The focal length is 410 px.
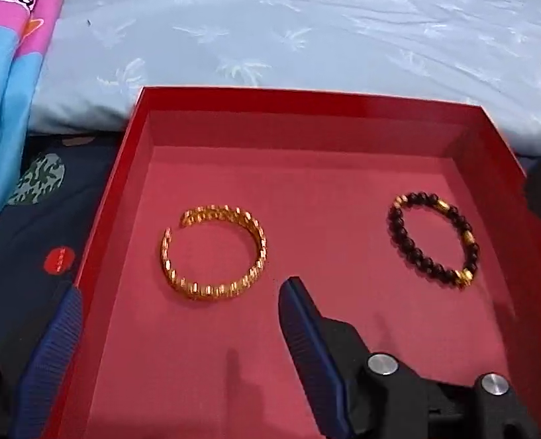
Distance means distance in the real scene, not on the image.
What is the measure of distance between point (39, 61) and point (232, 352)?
26.8 cm

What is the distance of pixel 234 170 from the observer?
264mm

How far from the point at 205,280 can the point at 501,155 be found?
0.673 ft

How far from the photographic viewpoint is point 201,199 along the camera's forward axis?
246 millimetres

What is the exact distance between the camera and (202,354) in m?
0.185

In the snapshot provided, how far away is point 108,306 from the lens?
0.187 m

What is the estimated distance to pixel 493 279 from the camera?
0.226 metres

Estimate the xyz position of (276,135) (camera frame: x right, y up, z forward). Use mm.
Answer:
(5, 56, 270)

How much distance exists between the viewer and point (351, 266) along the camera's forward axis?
0.227 meters

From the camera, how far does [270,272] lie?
219mm

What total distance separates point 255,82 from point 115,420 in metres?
0.231

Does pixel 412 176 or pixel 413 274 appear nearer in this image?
pixel 413 274

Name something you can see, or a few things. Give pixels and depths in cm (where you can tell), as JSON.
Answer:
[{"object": "gold bangle", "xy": [214, 251]}, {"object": "pale blue duvet", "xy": [310, 15], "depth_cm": 36.9}, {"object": "red tray", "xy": [529, 240]}, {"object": "dark beaded bracelet", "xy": [434, 240]}]

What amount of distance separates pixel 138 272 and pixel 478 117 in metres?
0.251

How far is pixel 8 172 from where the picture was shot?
240mm

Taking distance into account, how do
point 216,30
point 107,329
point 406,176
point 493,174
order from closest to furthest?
point 107,329
point 493,174
point 406,176
point 216,30

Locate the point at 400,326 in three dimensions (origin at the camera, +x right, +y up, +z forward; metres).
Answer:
(0.071, -0.057, 0.205)
